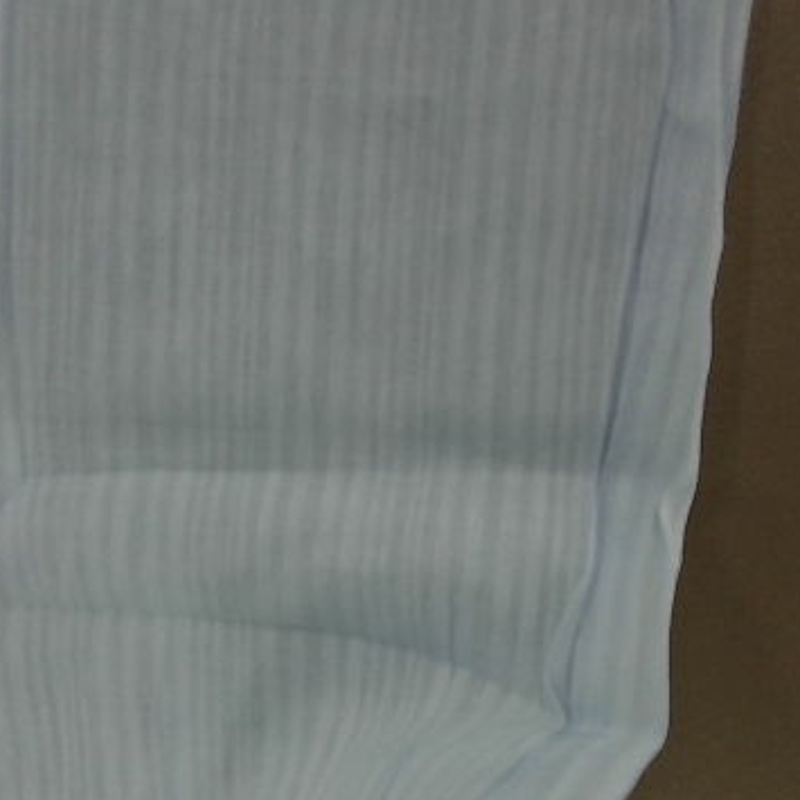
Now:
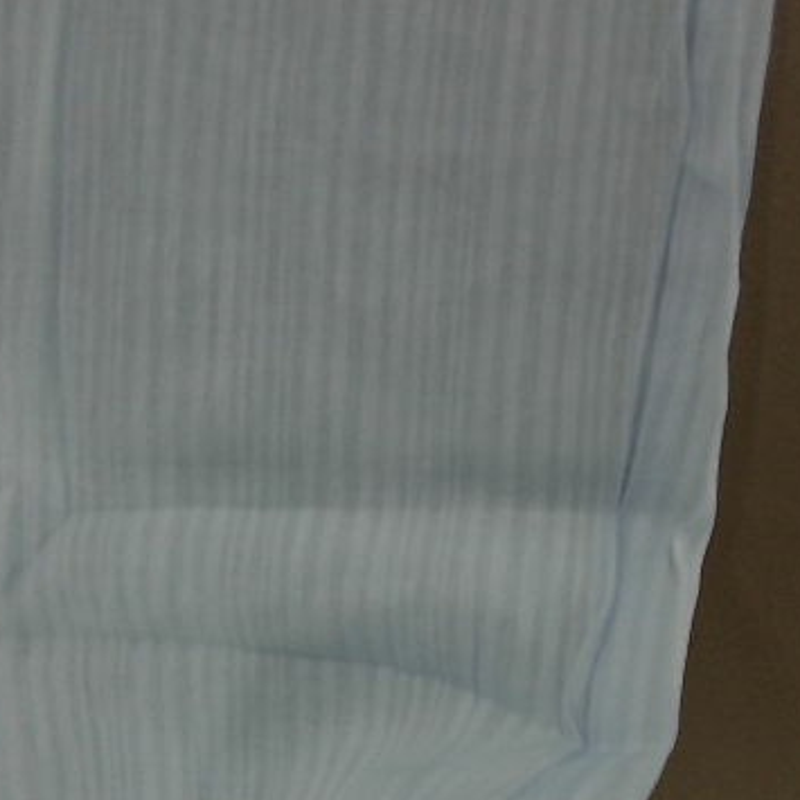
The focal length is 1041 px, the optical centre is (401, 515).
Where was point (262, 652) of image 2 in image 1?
[228, 621]
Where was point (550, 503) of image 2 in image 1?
[529, 465]
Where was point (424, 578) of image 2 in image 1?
[397, 543]
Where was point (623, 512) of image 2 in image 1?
[604, 475]
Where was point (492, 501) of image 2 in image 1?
[468, 463]
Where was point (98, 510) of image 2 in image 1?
[54, 473]
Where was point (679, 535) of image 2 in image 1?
[663, 499]
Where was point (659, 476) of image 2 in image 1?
[640, 436]
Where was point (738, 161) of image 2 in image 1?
[723, 104]
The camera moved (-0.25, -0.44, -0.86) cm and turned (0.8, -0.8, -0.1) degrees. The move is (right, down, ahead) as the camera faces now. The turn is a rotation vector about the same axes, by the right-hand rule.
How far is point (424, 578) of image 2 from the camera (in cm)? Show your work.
Same point in image 1: (397, 543)
Lens distortion: small
With the camera's turn undone = (397, 543) rotated by (-0.8, 0.8, 0.1) degrees = (411, 558)
Shift in y = 558 - 578 = -20 px
Pixels from centre = 558 - 515 = 43 px
Depth = (focal length × move down - pixels from centre × move ahead) / shift = (1041 × (-0.44) - 43 × (-0.86)) / (-20) = (-458.04 - (-36.98)) / (-20) = -421.06 / (-20) = 21.1 cm
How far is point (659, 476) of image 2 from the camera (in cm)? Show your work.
Same point in image 1: (640, 436)
Lens distortion: small
With the camera's turn undone = (640, 436) rotated by (-0.8, 0.8, 0.1) degrees = (655, 451)
Shift in y = 451 - 476 = -25 px
Pixels from centre = 451 - 515 = -64 px
Depth = (focal length × move down - pixels from centre × move ahead) / shift = (1041 × (-0.44) - (-64) × (-0.86)) / (-25) = (-458.04 - 55.04) / (-25) = -513.08 / (-25) = 20.5 cm
